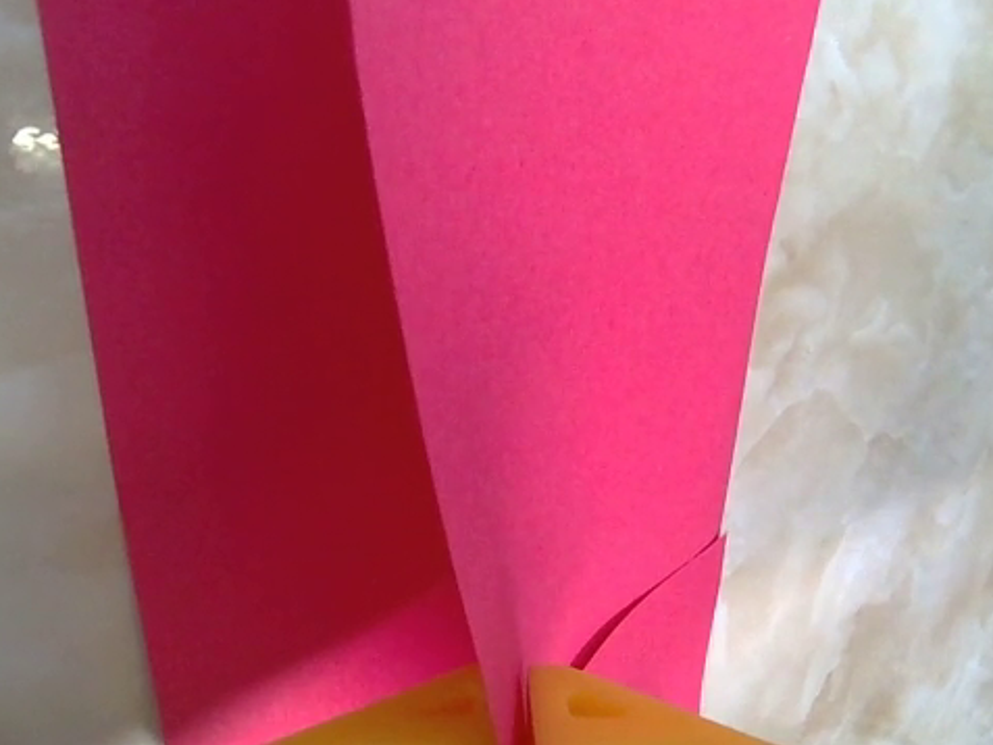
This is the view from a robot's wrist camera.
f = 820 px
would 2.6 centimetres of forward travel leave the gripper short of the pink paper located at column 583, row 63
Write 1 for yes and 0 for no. 1
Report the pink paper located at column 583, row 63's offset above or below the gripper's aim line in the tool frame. up: 6.5 centimetres
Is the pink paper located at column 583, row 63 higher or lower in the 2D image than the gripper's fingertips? higher
